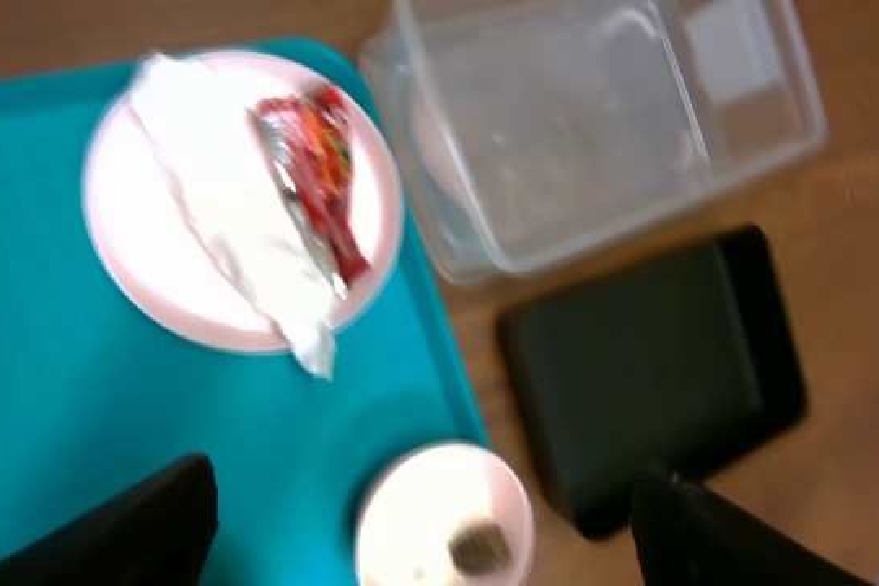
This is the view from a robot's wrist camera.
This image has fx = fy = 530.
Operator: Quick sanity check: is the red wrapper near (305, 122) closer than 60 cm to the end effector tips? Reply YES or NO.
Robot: YES
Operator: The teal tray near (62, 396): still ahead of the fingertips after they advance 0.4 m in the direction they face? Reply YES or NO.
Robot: NO
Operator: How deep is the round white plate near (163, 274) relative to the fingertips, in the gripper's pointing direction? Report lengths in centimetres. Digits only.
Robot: 21.1
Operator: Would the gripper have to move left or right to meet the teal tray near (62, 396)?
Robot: left
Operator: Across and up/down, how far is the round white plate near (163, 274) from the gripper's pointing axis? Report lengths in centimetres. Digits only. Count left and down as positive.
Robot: [15.4, 5.3]
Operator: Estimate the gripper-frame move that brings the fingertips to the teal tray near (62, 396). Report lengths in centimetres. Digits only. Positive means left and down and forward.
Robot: [21.1, 11.4, 17.5]
